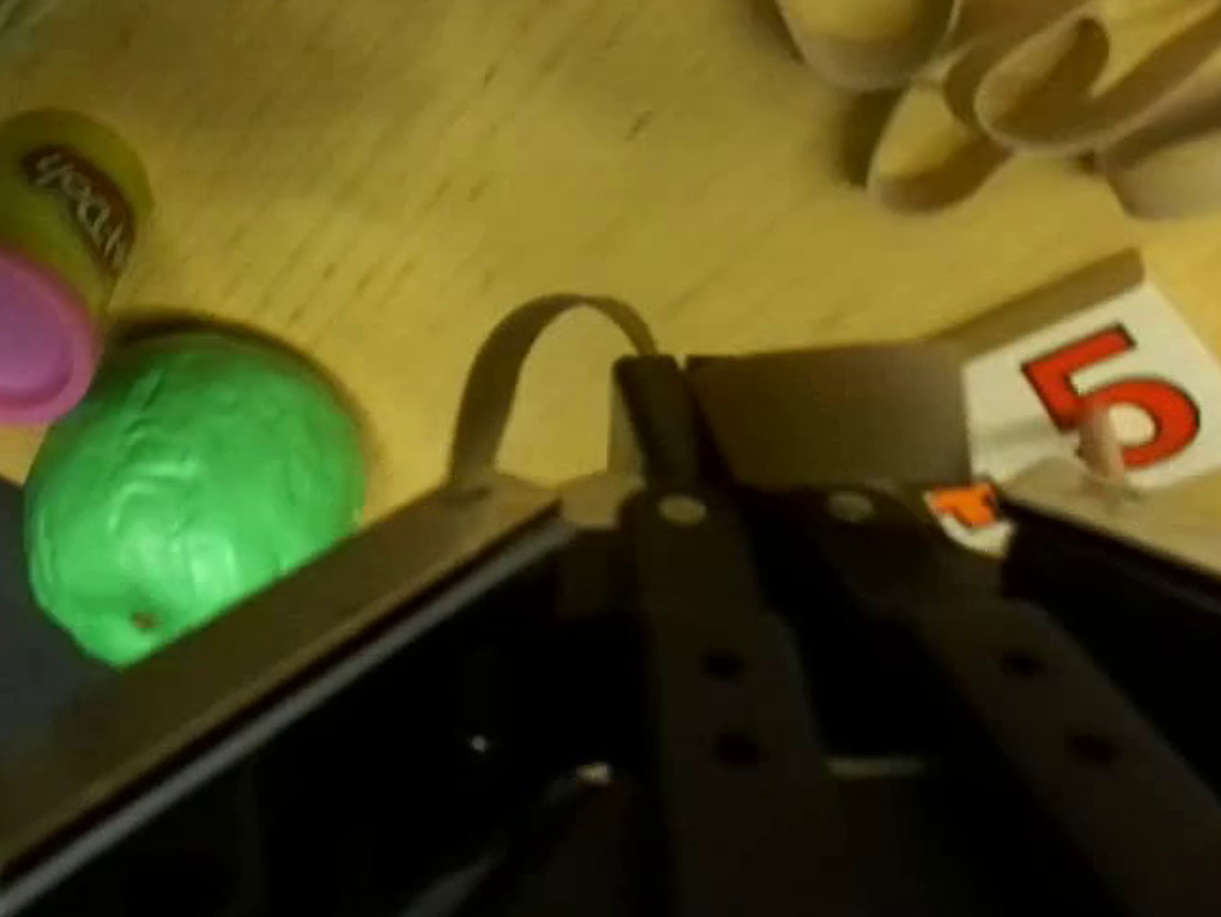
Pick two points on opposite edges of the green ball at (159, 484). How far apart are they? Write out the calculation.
True span ~ 7.8 cm
Edge pixels: (29, 562), (330, 383)
Apparent span = sqrt((330 - 29)**2 + (562 - 383)**2) = 350 px
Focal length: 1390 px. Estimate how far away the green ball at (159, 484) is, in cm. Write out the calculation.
Distance = focal length * true span / apparent span = 1390 * 7.8 / 350 = 31.0 cm
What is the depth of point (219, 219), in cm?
31.9
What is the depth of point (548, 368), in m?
0.324
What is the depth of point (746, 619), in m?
0.102
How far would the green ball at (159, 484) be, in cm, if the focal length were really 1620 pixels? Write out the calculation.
Distance = focal length * true span / apparent span = 1620 * 7.8 / 350 = 36.1 cm
